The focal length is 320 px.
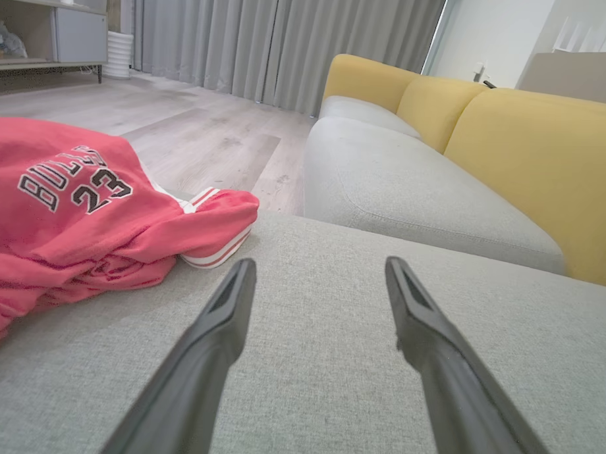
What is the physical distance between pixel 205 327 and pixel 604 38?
2202 millimetres

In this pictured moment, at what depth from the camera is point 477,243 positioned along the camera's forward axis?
644mm

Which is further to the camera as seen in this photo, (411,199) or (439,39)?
(439,39)

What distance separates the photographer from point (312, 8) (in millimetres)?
3153

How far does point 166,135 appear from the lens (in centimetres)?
181.1

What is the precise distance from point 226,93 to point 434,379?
383.0 centimetres

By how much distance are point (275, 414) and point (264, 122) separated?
106.38 inches

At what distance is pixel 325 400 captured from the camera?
0.20 meters

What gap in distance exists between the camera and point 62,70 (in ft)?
8.50

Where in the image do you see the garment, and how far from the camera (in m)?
(16, 227), 0.205 m

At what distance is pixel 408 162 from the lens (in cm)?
92.9

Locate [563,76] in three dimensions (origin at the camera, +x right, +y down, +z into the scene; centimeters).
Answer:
(112.6, -65.5, 132.7)

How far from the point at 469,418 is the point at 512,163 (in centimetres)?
122.3

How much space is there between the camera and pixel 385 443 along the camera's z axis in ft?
0.59

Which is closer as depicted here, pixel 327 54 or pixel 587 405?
pixel 587 405

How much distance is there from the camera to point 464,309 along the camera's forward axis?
1.011ft

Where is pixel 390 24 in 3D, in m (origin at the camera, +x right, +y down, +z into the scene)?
(0.866, -2.000, 3.175)
